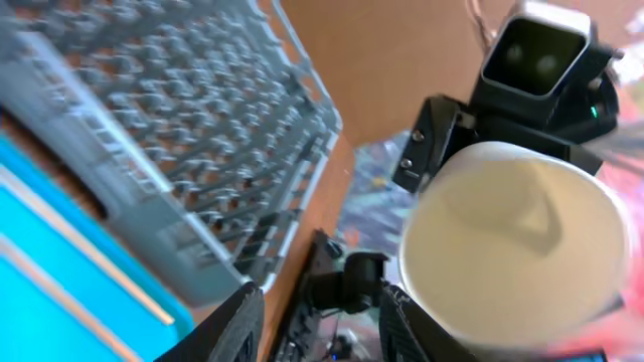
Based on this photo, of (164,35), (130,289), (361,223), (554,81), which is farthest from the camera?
(361,223)

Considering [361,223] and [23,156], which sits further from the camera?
[361,223]

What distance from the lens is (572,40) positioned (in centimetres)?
17.9

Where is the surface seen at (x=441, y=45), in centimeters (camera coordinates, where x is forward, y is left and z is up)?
(80.9, -29.4, 33.9)

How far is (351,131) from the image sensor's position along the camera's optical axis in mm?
983

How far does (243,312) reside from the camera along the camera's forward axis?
2.91 inches

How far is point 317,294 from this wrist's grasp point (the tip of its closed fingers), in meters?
0.494

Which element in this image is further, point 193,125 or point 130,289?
point 193,125

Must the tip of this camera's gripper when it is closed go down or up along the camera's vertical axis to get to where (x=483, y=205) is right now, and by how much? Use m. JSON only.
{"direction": "up", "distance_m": 0.024}

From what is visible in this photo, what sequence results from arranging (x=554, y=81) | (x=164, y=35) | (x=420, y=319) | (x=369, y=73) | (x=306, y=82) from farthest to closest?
1. (x=369, y=73)
2. (x=306, y=82)
3. (x=164, y=35)
4. (x=554, y=81)
5. (x=420, y=319)

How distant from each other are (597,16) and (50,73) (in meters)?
0.985

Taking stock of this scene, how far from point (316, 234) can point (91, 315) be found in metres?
0.424

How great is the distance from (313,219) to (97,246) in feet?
1.409

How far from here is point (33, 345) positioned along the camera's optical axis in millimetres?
268

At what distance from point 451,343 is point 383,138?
94.1 cm

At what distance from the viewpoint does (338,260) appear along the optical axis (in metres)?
0.684

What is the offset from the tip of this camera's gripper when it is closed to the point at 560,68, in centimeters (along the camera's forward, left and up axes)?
(9.3, -13.9, 9.9)

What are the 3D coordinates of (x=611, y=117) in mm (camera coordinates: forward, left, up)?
(256, -229, 51)

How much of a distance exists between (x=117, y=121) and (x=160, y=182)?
13.3cm

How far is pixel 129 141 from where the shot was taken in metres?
0.291

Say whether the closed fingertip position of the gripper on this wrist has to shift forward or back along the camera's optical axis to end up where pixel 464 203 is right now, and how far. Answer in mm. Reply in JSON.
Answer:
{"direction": "forward", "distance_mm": 41}

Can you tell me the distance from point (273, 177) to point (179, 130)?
18.1 centimetres

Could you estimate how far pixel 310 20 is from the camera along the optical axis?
33.25 inches

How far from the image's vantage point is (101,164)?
305 millimetres

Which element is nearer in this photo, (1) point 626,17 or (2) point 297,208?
(2) point 297,208

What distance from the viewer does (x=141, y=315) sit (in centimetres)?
34.6

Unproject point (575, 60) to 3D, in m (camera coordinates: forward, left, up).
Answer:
(0.183, -0.143, 0.069)
